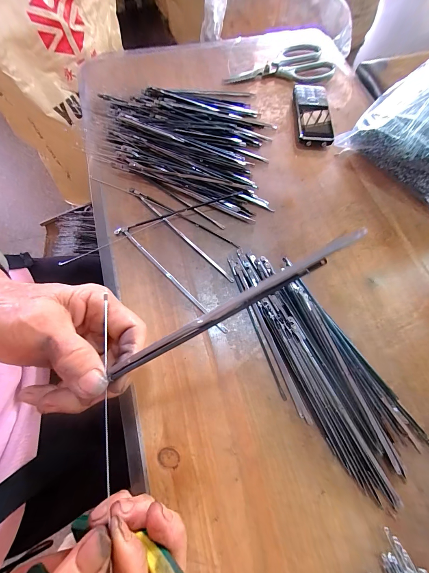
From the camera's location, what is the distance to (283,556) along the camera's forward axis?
208 millimetres

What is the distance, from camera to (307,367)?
253 mm

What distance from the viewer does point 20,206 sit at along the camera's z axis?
1.02 meters

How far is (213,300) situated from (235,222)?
11.1 cm

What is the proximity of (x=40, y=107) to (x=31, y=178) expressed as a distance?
0.61 metres

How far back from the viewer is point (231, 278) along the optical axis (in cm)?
29.6

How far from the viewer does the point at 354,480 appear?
0.739 feet

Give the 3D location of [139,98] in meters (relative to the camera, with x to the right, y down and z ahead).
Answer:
(-0.116, -0.289, 0.374)

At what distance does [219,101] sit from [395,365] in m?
0.45

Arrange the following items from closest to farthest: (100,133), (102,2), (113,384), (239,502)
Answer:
(113,384), (239,502), (100,133), (102,2)

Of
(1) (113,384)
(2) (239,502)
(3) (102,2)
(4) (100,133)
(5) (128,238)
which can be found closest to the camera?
(1) (113,384)

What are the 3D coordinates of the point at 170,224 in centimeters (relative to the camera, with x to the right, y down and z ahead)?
(-5.8, -8.0, 31.5)

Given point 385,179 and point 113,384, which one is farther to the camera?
point 385,179

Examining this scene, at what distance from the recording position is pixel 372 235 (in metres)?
0.32

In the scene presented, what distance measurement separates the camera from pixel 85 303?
0.565ft

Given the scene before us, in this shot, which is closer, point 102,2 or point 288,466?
point 288,466

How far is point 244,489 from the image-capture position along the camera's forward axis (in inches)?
8.77

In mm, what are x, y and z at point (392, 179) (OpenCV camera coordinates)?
(264, -159, 361)

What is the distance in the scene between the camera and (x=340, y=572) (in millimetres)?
205

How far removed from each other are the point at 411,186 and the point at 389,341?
23.0 cm

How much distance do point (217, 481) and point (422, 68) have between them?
622mm

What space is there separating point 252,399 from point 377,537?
5.94 inches

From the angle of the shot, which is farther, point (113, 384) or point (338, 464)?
point (338, 464)
